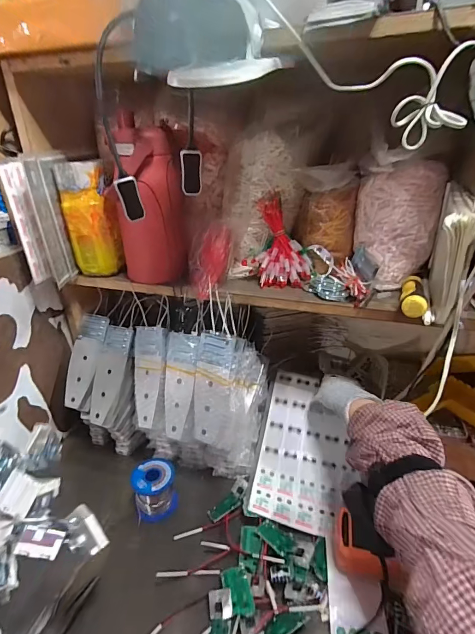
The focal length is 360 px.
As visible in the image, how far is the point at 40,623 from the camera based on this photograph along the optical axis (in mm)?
407

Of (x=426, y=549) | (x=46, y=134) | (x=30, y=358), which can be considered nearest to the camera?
(x=426, y=549)

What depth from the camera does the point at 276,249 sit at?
1.676 ft

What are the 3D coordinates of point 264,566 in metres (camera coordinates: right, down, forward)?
(0.033, 0.310, 0.445)

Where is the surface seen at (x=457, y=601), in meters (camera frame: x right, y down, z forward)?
(0.138, 0.179, 0.224)

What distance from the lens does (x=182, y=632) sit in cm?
39.8

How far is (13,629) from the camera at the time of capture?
0.407 meters

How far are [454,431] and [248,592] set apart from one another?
38.8 centimetres

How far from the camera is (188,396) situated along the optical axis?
53.8cm

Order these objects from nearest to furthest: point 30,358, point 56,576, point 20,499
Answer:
point 20,499 → point 56,576 → point 30,358

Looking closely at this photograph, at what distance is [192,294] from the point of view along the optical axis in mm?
531

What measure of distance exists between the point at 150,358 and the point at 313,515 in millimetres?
335

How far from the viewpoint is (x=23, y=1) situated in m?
0.398

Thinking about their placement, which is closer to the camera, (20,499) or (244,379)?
(20,499)

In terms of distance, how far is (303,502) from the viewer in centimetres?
53.0

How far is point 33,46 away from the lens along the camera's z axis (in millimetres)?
423

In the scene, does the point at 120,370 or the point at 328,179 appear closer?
the point at 328,179

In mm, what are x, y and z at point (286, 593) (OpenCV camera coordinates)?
(58, 328, 425)

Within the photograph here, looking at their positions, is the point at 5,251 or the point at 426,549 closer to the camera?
the point at 426,549

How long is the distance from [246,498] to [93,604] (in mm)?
222

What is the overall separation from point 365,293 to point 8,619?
1.881ft

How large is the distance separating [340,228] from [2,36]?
48.2cm

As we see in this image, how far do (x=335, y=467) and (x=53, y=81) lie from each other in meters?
0.717
